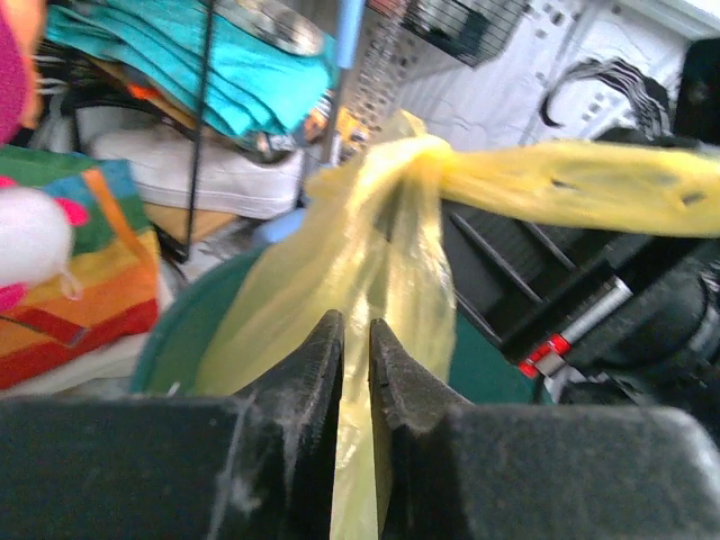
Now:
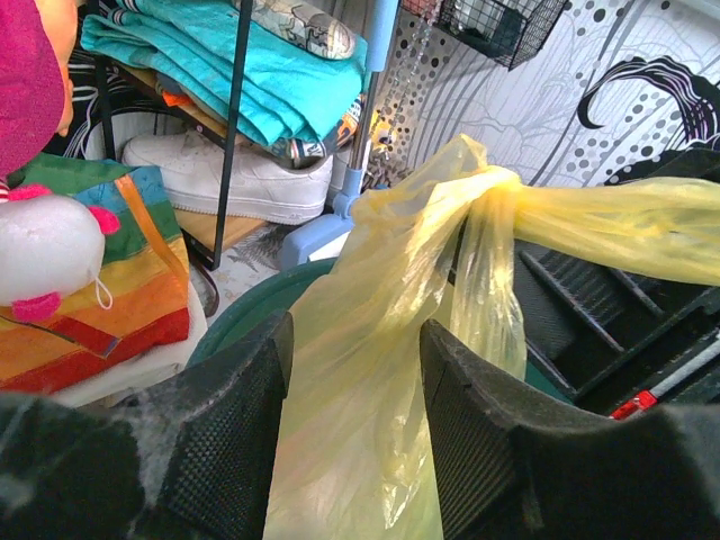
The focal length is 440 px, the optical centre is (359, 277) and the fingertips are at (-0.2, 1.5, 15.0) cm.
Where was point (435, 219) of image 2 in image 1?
[371, 180]
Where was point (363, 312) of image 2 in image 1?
[313, 267]
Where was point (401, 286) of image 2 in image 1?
[343, 240]
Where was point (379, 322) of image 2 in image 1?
[326, 274]
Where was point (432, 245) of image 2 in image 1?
[370, 205]
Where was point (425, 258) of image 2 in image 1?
[364, 215]
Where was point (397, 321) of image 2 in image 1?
[342, 273]
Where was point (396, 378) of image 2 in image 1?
[345, 328]
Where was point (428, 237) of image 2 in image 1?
[366, 197]
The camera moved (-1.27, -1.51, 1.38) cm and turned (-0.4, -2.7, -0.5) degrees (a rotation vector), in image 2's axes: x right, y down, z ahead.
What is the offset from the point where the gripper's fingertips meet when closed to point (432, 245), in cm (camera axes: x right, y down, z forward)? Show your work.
In image 1: (370, 205)
Lens distortion: small
Corrected for the turn = (370, 205) rotated by (0.4, 2.7, 0.5) degrees = (391, 202)
Disparity in y = 202 − 245 = -43 px
Pixels from centre = 202 − 277 = -75 px
Depth = (focal length × move down − pixels from centre × move ahead) / disparity = (440 × (-1.51) − (-75) × 1.38) / (-43) = (-664.4 − (-103.5)) / (-43) = -560.9 / (-43) = 13.0 cm
Right of the camera = (x − centre x) × depth / focal length = (432 − 359) × 13.0 / 440 = 2.2 cm
Down from the camera = (y − centre y) × depth / focal length = (245 − 277) × 13.0 / 440 = -0.9 cm
Offset = (right, down, depth) − fingertips = (2.2, -0.9, 13.0) − (-0.2, 1.5, 15.0) = (2.4, -2.4, -2.0) cm
If I closed now, would that point be between the fingertips? no
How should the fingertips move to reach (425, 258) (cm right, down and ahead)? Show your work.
In image 1: (364, 215)
Lens distortion: small
Corrected for the turn = (364, 215) rotated by (0.4, 2.7, 0.5) degrees = (385, 212)
Disparity in y = 212 − 258 = -46 px
Pixels from centre = 212 − 277 = -65 px
Depth = (focal length × move down − pixels from centre × move ahead) / disparity = (440 × (-1.51) − (-65) × 1.38) / (-46) = (-664.4 − (-89.7)) / (-46) = -574.7 / (-46) = 12.5 cm
Right of the camera = (x − centre x) × depth / focal length = (425 − 359) × 12.5 / 440 = 1.9 cm
Down from the camera = (y − centre y) × depth / focal length = (258 − 277) × 12.5 / 440 = -0.5 cm
Offset = (right, down, depth) − fingertips = (1.9, -0.5, 12.5) − (-0.2, 1.5, 15.0) = (2.1, -2.0, -2.5) cm
If I closed now, would that point be between the fingertips? no
